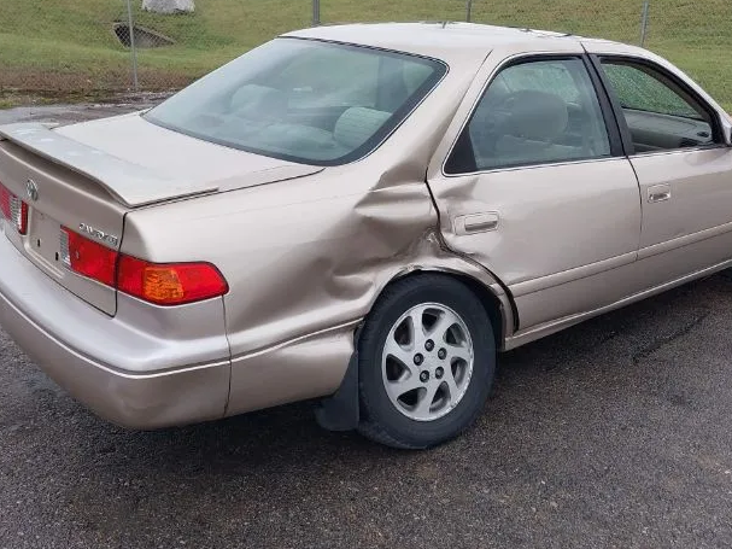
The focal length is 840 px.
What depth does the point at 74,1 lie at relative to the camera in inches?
894

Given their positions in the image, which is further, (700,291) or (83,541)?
(700,291)

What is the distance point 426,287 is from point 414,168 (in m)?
0.43

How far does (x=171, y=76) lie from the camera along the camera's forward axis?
1550 cm

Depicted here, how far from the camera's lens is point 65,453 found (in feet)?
10.2

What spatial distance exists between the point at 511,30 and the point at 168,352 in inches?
93.7

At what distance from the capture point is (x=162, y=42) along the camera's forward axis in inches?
806

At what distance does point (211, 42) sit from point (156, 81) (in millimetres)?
6339

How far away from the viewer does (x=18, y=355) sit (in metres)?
3.90

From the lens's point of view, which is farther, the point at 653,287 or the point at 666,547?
the point at 653,287

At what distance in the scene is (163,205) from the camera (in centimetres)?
251

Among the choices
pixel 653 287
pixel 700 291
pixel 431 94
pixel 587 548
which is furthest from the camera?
pixel 700 291

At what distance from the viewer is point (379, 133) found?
9.96ft

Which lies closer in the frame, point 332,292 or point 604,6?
point 332,292

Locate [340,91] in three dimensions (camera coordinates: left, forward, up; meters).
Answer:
(0.10, 3.37, 0.73)

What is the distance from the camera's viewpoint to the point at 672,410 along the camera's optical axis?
3.48 metres

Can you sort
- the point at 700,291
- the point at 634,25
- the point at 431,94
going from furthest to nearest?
the point at 634,25, the point at 700,291, the point at 431,94

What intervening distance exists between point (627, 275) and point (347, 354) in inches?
63.3

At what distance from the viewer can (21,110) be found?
476 inches

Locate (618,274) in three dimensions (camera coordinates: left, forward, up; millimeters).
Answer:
(-1124, 3716, 0)

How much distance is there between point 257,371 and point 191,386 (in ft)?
0.70

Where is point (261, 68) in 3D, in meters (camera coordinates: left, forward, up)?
(0.46, 3.71, 0.91)

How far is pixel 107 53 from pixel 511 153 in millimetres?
16508
